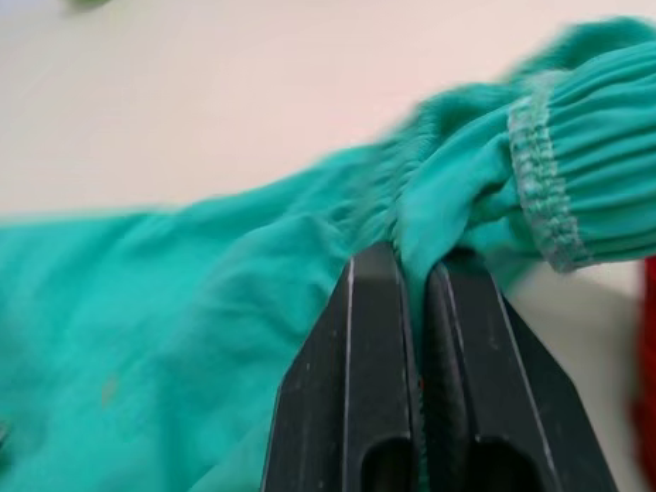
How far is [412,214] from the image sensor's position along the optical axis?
0.303 feet

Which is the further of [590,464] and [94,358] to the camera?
[94,358]

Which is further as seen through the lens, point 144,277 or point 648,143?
point 144,277

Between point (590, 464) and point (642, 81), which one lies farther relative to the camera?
point (642, 81)

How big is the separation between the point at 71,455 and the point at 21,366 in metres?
0.056

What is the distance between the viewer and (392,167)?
0.125 m

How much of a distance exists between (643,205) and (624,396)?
0.304ft

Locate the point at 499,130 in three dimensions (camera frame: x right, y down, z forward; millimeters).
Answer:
(31, -21, 97)

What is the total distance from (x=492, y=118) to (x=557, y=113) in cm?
1.3

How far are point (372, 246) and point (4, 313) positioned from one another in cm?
22.8

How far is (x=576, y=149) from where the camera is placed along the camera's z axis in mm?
85

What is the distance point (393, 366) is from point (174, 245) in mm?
204

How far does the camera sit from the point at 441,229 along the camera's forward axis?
8.6cm

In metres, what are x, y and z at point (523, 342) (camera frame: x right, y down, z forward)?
(0.024, 0.012, 0.068)

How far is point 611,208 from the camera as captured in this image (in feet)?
0.275

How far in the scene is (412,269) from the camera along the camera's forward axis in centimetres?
8.4

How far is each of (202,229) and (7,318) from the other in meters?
0.094

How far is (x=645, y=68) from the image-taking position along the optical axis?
3.32 inches

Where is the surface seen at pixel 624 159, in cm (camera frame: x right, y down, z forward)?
(4.6, -1.4, 8.2)

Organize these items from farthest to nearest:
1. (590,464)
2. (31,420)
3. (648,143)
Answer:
1. (31,420)
2. (648,143)
3. (590,464)

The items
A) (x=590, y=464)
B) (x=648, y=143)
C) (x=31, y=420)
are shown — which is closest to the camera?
(x=590, y=464)

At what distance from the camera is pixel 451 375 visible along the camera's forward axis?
0.215ft

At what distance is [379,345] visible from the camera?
0.067 m
